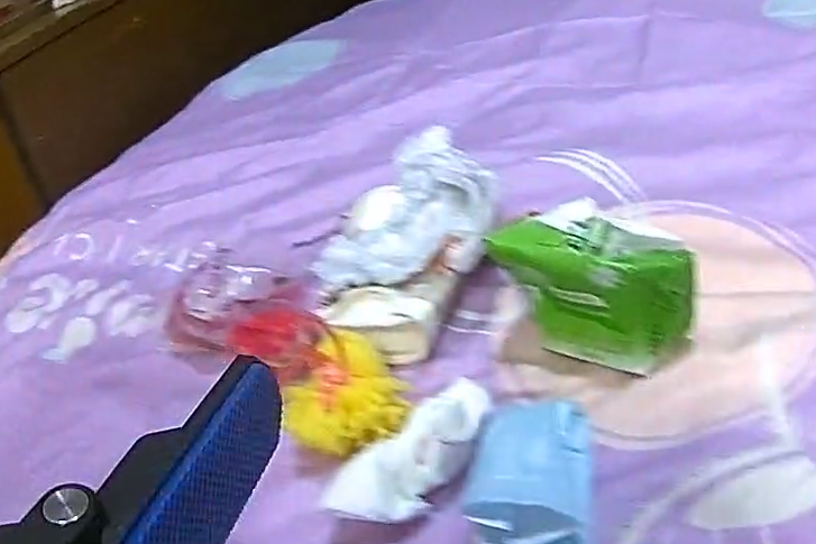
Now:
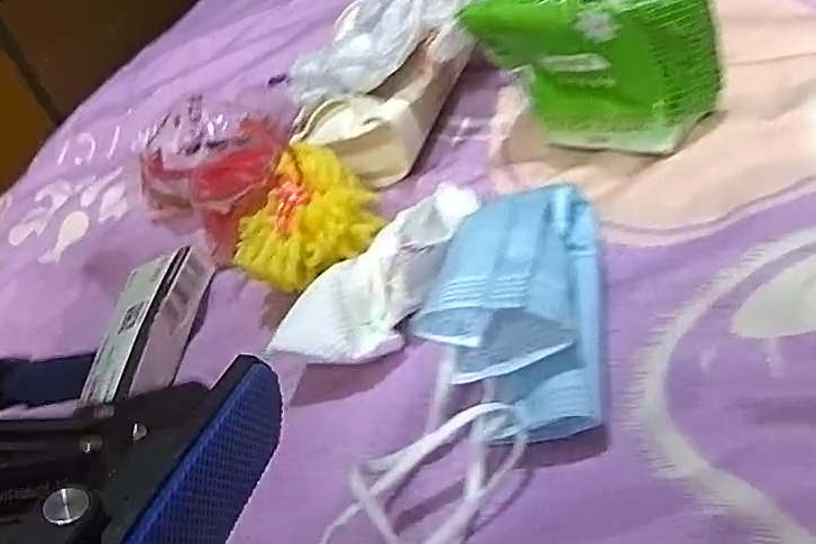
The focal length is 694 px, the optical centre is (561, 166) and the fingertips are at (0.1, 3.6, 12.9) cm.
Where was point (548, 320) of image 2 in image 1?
[559, 512]
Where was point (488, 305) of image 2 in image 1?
[517, 501]
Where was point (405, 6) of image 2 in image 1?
[432, 214]
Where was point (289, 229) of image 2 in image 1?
[331, 405]
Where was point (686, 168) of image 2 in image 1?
[659, 389]
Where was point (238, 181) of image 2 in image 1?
[272, 344]
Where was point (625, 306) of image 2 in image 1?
[608, 497]
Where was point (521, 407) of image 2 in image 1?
out of view
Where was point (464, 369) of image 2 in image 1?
[491, 542]
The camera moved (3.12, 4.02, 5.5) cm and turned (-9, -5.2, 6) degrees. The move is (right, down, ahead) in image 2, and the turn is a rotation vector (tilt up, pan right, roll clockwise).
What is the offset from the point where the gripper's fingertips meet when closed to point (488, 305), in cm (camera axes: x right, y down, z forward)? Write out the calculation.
Same point in image 1: (517, 501)
Lens distortion: large, but it mostly cancels out here
Without the rotation = (517, 501) rotated by (9, 5.2, -6) degrees = (608, 375)
Shift in x = 608 - 488 = 120 px
Pixels from centre = 608 - 561 = 47 px
Depth = (focal length * move right - pixels from centre * move ahead) / shift = (694 * 3.12 - 47 * 5.5) / 120 = (2165.28 - 258.5) / 120 = 1906.78 / 120 = 15.9 cm
Right of the camera = (x - centre x) * depth / focal length = (488 - 561) * 15.9 / 694 = -1.7 cm
Down from the camera = (y - centre y) * depth / focal length = (305 - 166) * 15.9 / 694 = 3.2 cm
From the fingertips = (right, down, depth) - fingertips = (-1.7, 3.2, 15.9) - (0.1, 3.6, 12.9) = (-1.8, -0.4, 3.0) cm
Between the fingers? no
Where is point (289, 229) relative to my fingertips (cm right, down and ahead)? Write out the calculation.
Same point in image 1: (331, 405)
Lens distortion: large, but it mostly cancels out here
Without the rotation = (331, 405) rotated by (9, 5.2, -6) degrees = (426, 302)
Shift in x = 426 - 289 = 137 px
Pixels from centre = 426 - 561 = -135 px
Depth = (focal length * move right - pixels from centre * move ahead) / shift = (694 * 3.12 - (-135) * 5.5) / 137 = (2165.28 - (-742.5)) / 137 = 2907.78 / 137 = 21.2 cm
Right of the camera: about -8.8 cm
Down from the camera: about 2.0 cm
From the fingertips = (right, down, depth) - fingertips = (-8.8, 2.0, 21.2) - (0.1, 3.6, 12.9) = (-8.9, -1.6, 8.3) cm
Between the fingers? no
